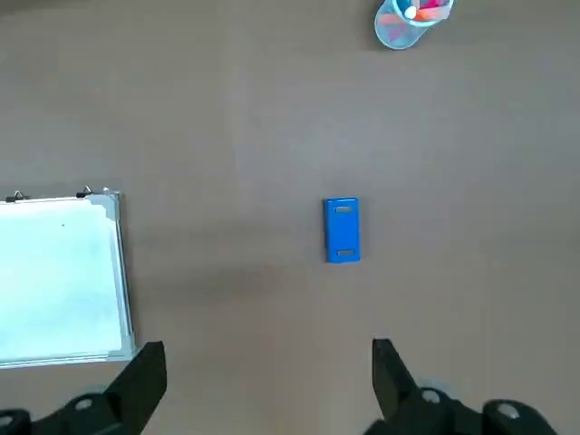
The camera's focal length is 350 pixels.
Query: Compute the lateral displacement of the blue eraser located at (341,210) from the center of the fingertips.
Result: Probably 3.5 inches right.
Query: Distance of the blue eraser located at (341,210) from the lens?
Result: Its depth is about 22.7 inches.
